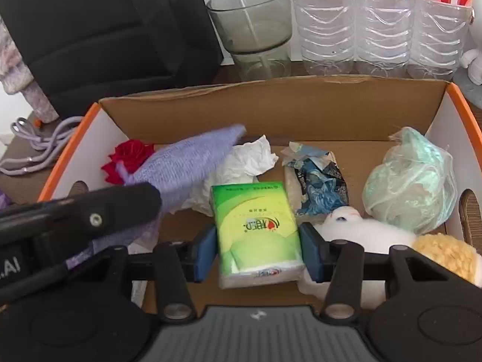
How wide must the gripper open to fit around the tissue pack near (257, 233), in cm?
3.7 cm.

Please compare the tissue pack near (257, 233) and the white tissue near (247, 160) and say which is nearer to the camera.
The tissue pack.

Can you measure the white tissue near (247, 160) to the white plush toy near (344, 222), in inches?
3.6 in.

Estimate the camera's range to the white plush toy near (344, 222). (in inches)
6.0 in.

